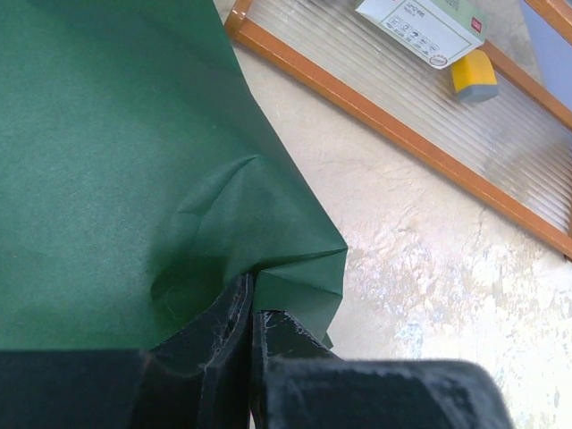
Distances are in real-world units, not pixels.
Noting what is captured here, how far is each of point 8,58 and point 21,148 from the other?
0.04m

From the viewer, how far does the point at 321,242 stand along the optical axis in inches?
6.85

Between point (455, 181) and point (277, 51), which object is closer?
point (277, 51)

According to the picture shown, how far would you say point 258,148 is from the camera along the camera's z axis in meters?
0.18

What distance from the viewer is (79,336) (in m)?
0.19

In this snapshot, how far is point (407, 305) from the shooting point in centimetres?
36.4

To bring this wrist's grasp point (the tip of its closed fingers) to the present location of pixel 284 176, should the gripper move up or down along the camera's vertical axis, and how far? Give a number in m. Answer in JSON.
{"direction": "up", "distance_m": 0.043}

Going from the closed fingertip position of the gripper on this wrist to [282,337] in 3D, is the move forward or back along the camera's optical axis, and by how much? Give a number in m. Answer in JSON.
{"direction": "back", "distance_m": 0.062}

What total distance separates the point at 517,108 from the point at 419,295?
28.1cm

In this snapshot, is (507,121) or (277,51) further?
(507,121)

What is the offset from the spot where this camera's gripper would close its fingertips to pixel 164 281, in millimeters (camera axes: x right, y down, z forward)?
(-49, 8, 43)

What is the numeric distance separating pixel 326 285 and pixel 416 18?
0.975 feet

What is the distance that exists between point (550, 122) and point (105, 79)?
0.54 metres

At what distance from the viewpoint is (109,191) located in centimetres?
18.8

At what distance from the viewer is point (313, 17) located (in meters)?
0.37

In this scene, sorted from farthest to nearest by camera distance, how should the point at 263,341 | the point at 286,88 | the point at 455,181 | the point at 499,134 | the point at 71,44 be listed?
the point at 499,134 > the point at 455,181 > the point at 286,88 > the point at 71,44 > the point at 263,341

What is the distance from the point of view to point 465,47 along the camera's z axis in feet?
1.22

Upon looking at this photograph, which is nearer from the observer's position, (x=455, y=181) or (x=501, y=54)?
(x=455, y=181)

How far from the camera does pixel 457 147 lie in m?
0.42

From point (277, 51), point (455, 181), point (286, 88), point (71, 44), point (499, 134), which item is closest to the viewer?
point (71, 44)

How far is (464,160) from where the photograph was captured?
0.42 metres

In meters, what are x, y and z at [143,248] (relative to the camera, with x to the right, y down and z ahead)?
(-0.071, 0.017, 0.188)

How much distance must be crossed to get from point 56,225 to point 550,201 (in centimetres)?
53.1

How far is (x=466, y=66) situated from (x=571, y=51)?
0.23m

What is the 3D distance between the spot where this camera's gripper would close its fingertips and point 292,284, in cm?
2.1

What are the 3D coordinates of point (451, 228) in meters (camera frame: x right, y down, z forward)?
(0.173, 0.015, 0.408)

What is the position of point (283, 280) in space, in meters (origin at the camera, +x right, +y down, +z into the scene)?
(-0.001, 0.028, 0.161)
